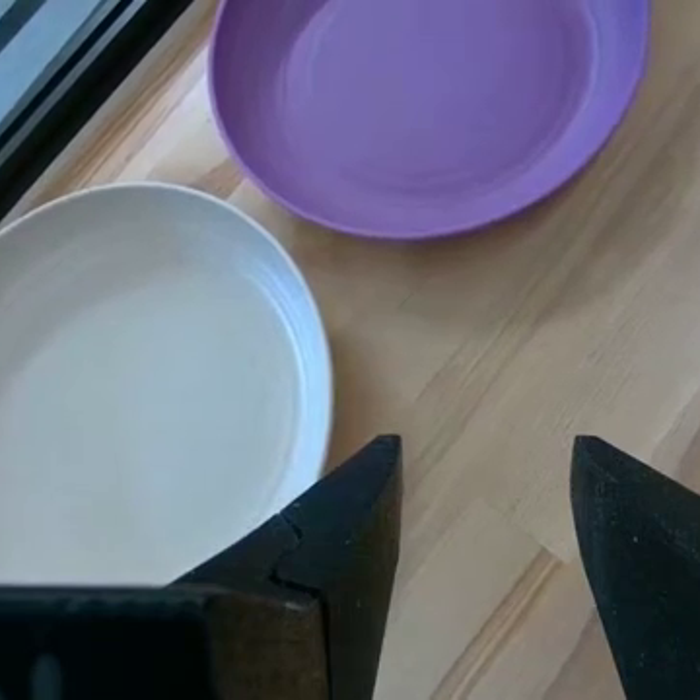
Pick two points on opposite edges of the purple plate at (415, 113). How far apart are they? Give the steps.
Real size ~ 17.4 cm
Edges: (218, 119), (619, 119)
Apparent size = 619 - 218 = 401 px
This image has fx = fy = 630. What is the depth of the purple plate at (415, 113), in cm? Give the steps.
Distance from the camera = focal length * real size / apparent size = 630 * 17.4 / 401 = 27.3 cm
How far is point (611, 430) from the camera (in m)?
0.251
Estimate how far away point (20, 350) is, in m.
0.289
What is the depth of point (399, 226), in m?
0.262
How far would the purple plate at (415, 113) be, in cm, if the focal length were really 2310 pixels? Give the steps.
Distance from the camera = focal length * real size / apparent size = 2310 * 17.4 / 401 = 100.2 cm
